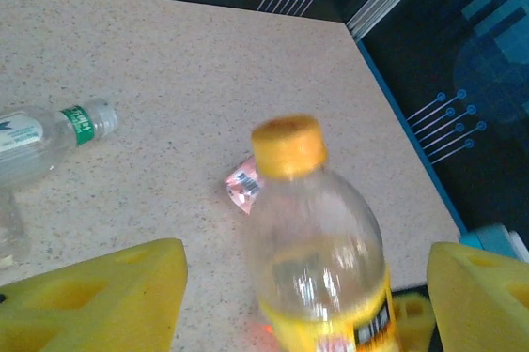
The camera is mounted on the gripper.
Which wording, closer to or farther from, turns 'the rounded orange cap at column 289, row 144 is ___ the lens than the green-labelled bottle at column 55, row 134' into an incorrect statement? farther from
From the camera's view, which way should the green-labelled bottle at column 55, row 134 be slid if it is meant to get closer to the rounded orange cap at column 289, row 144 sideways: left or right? right
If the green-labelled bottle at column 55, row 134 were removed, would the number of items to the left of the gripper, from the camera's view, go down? yes
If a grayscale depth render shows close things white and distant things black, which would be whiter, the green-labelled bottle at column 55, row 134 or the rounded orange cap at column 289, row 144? the rounded orange cap
